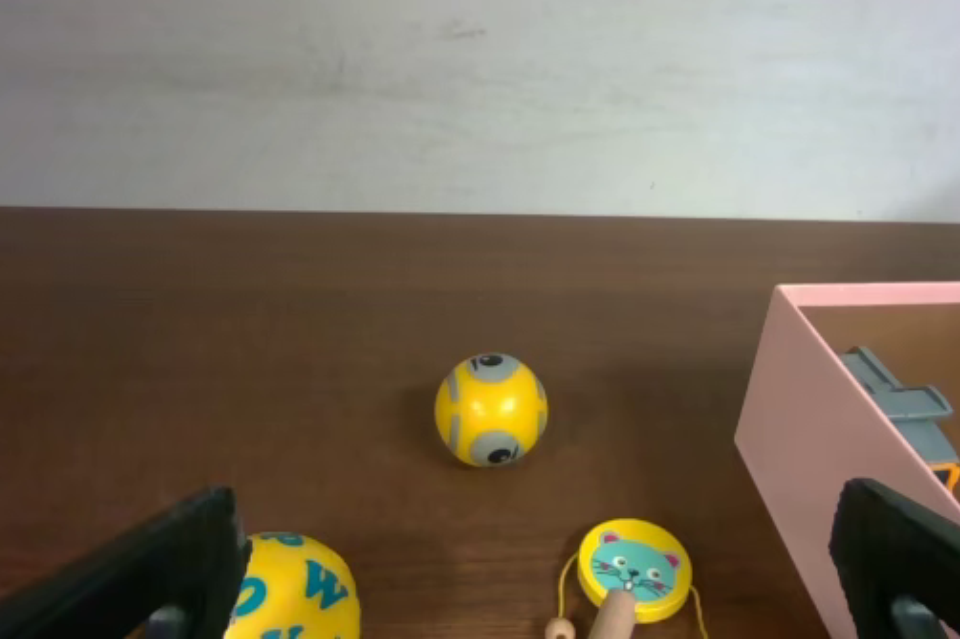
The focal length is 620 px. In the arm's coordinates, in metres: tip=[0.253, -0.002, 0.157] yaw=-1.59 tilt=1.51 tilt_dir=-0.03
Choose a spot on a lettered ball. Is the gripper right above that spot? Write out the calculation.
Lettered ball: at (295, 592)
Spot straight below the gripper: below the picture
Error right in the picture ≈ -0.078 m
Error up in the picture ≈ 0.065 m
Picture right, in the arm's axes = (cos(yaw), sin(yaw)) = (cos(-1.59), sin(-1.59)) = (-0.019, -1.000)
Picture up, in the arm's axes = (-sin(yaw), cos(yaw)) = (1.000, -0.019)
Move = error right * picture right + error up * picture up = -0.078 * (-0.019, -1.000) + 0.065 * (1.000, -0.019) = (0.066, 0.077) m
New position = tip + move = (0.253, -0.002) + (0.066, 0.077) = (0.319, 0.075) m
Distance to move = sqrt(0.066^2 + 0.077^2) = 0.101 m
Lined up (within 0.02 m)? 0.101 >= 0.02, so no
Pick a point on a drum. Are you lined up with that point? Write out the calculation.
Drum: at (633, 567)
Spot straight below the gripper: below the picture
Error right in the picture ≈ 0.047 m
Error up in the picture ≈ 0.111 m
Picture right, in the arm's axes = (cos(yaw), sin(yaw)) = (cos(-1.59), sin(-1.59)) = (-0.019, -1.000)
Picture up, in the arm's axes = (-sin(yaw), cos(yaw)) = (1.000, -0.019)
Move = error right * picture right + error up * picture up = 0.047 * (-0.019, -1.000) + 0.111 * (1.000, -0.019) = (0.110, -0.049) m
New position = tip + move = (0.253, -0.002) + (0.110, -0.049) = (0.363, -0.051) m
Distance to move = sqrt(0.110^2 + (-0.049)^2) = 0.120 m
Lined up (within 0.02 m)? 0.120 >= 0.02, so no
